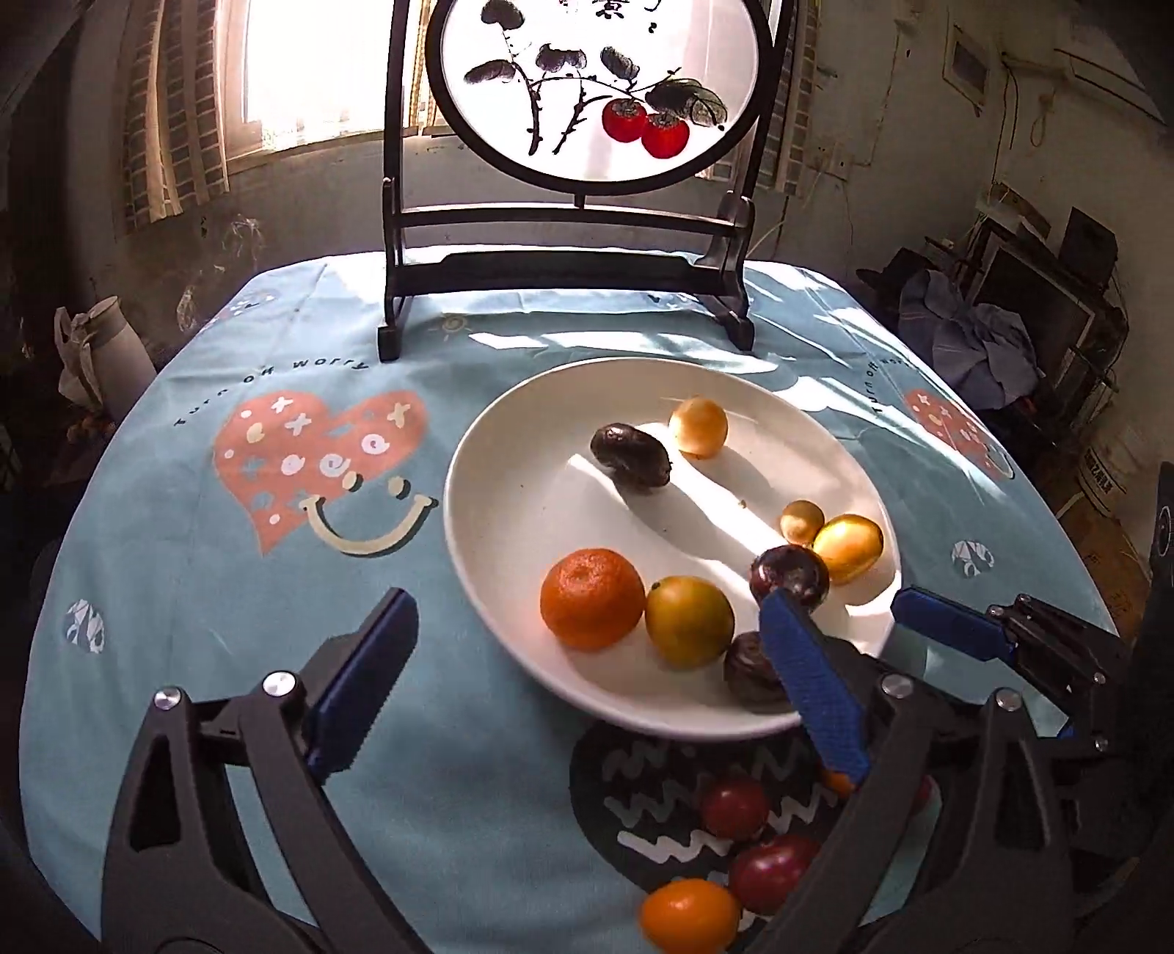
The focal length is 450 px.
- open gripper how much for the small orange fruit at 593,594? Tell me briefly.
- Somewhere near 0.043 m.
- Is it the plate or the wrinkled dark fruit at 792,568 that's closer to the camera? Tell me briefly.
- It looks like the wrinkled dark fruit is nearer.
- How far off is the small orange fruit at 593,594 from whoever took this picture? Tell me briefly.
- Looks like 0.175 m.
